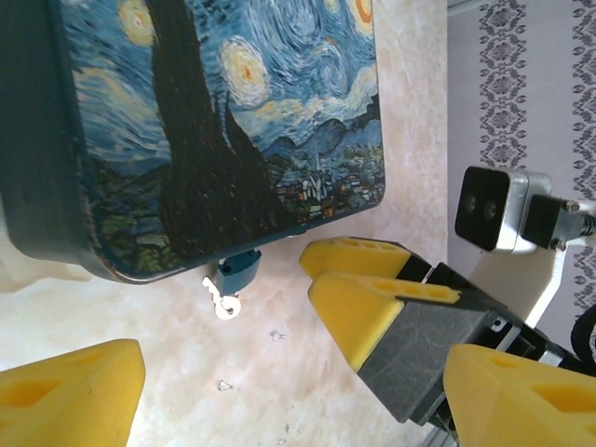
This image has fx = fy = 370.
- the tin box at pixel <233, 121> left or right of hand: left
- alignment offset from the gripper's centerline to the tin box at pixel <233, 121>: 0.8in left / 2.0in up
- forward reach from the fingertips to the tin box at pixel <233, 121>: 2.2in
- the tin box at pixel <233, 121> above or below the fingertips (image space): above
